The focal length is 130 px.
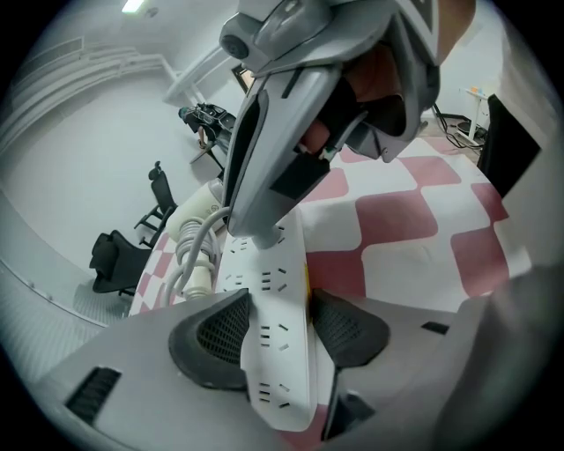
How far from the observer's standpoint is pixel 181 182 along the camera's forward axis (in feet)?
6.064

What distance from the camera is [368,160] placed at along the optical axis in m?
0.169

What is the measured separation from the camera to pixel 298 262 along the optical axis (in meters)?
0.107

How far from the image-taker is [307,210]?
0.165 m

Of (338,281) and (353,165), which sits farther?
(353,165)

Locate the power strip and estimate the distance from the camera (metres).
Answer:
(272,264), 0.113 metres

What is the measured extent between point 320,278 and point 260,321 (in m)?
0.063

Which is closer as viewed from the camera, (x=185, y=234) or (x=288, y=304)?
(x=288, y=304)

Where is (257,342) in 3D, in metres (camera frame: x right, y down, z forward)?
(-0.017, 0.087, 0.079)

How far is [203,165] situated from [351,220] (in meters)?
2.903

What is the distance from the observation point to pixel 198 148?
214.4cm

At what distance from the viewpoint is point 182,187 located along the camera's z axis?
6.167ft

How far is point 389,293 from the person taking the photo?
0.082 m

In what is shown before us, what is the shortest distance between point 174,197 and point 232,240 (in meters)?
2.318

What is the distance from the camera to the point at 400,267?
3.49 inches

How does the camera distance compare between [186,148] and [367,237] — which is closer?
[367,237]

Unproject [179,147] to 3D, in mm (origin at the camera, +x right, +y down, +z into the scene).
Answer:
(-1745, -1350, 1765)

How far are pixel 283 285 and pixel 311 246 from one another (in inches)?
2.17
